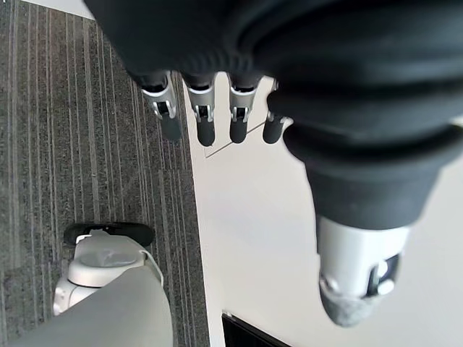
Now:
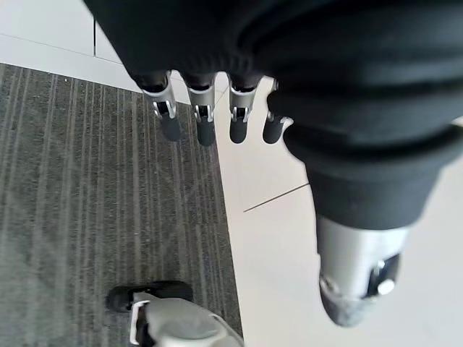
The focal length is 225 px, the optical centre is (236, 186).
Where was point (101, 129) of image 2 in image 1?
[48, 60]
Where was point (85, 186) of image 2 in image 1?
[32, 123]
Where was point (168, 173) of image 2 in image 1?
[128, 114]
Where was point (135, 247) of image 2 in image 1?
[93, 188]
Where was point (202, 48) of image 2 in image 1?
on the gripper
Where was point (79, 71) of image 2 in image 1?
out of view
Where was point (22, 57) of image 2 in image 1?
out of view
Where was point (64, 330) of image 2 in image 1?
[22, 262]
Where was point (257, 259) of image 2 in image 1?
[216, 202]
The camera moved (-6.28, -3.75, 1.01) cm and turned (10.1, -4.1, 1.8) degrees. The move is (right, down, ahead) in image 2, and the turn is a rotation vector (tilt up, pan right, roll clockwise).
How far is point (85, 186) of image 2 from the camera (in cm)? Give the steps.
In image 1: (32, 123)
Lens distortion: small
Without the rotation = (32, 123) rotated by (-10.1, 4.1, -1.8) degrees = (64, 172)
Shift in x = 64 − 85 = -21 px
Pixels from centre = 64 − 236 = -172 px
Depth = (focal length × move right − pixels from centre × move ahead) ÷ shift = (225 × (-6.28) − (-172) × 1.01) ÷ (-21) = (-1413 − (-173.72)) ÷ (-21) = -1239.28 ÷ (-21) = 59.0 cm
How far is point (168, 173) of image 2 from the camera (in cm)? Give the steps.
In image 1: (128, 114)
Lens distortion: small
Without the rotation = (128, 114) rotated by (-10.1, 4.1, -1.8) degrees = (149, 160)
Shift in x = 149 − 168 = -19 px
Pixels from centre = 149 − 236 = -87 px
Depth = (focal length × move right − pixels from centre × move ahead) ÷ shift = (225 × (-6.28) − (-87) × 1.01) ÷ (-19) = (-1413 − (-87.87)) ÷ (-19) = -1325.13 ÷ (-19) = 69.7 cm
